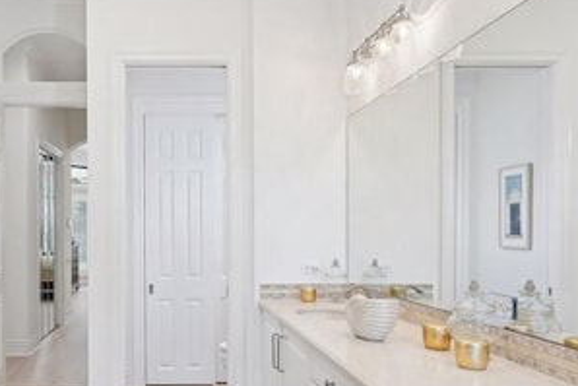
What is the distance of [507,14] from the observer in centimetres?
206

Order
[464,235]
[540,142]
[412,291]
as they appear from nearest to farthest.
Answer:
[540,142] < [464,235] < [412,291]

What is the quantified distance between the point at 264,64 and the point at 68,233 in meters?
5.01

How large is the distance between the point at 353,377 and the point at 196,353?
2952mm

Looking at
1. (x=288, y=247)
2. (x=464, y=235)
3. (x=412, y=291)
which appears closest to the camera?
(x=464, y=235)

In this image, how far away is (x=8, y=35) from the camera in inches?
155

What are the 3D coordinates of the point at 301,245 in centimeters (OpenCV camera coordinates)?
(5, 34, 339)

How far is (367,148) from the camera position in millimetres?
3232

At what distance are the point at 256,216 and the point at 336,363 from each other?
1.57m

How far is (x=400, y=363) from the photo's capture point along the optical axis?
1848mm

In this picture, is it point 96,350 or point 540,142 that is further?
point 96,350

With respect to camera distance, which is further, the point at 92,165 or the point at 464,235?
the point at 92,165

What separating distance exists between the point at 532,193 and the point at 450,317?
66 centimetres

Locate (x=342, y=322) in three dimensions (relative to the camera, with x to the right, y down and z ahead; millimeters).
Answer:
(235, 641, 2642)

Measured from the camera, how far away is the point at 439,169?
8.39ft

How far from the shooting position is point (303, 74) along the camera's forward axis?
3464 mm

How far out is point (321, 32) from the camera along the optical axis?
3.51 metres

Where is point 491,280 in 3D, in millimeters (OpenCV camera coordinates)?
(718, 334, 2140)

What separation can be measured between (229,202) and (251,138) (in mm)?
427

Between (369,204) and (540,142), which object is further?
(369,204)

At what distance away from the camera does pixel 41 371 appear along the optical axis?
177 inches

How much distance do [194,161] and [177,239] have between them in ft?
2.24

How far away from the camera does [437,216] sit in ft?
8.41
